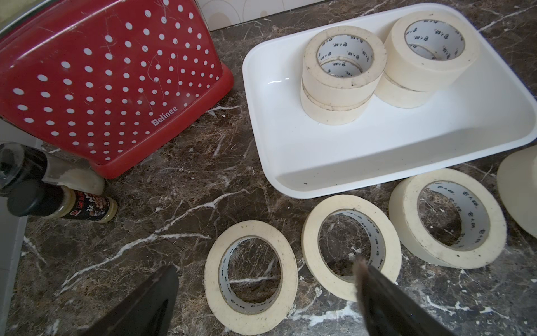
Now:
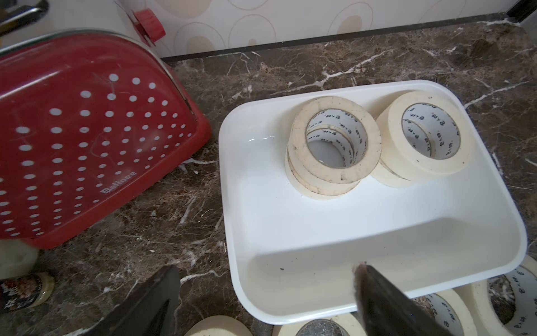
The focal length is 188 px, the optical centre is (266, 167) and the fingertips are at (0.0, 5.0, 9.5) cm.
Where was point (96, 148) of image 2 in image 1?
[151, 70]
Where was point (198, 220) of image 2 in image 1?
[229, 151]
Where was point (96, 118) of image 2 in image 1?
[153, 38]
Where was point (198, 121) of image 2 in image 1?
[223, 68]
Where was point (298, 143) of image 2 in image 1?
[310, 64]
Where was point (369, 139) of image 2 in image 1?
[375, 52]
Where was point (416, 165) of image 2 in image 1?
[421, 67]
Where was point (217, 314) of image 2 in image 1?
[250, 219]
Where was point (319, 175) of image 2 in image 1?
[331, 85]
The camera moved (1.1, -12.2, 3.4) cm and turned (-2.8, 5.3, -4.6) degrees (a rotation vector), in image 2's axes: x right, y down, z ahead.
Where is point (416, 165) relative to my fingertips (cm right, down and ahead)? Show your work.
In image 1: (421, 67)
Lens distortion: small, but non-square pixels can throw off triangulation
Depth by eye ≈ 23.6 cm
Right of the camera = (x - centre x) · depth / focal length = (416 - 266) · 23.6 / 188 = 18.8 cm
Down from the camera = (y - centre y) · depth / focal length = (165 - 167) · 23.6 / 188 = -0.3 cm
Offset = (right, down, depth) - fingertips = (18.8, -0.3, 23.6) - (0.0, 5.0, 9.5) = (18.8, -5.3, 14.1) cm
Between the fingers? no
